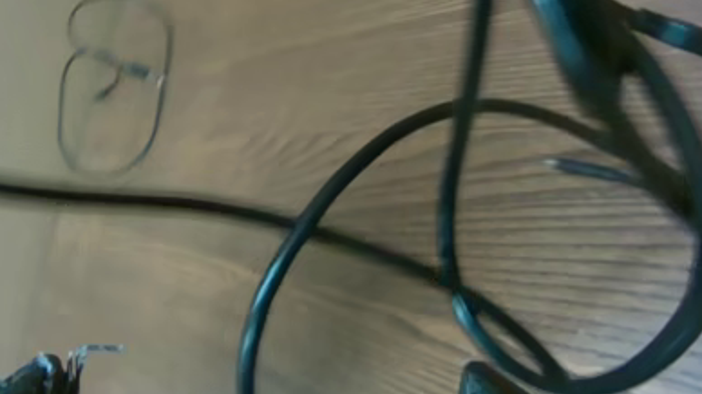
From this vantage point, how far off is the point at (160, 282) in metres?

0.607 metres

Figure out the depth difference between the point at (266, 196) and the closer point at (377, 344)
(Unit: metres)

0.125 metres

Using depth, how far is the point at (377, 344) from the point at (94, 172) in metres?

0.585 metres

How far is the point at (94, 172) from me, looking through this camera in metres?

0.814 metres

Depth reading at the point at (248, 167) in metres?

0.552 metres

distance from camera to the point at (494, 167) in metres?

0.373 metres

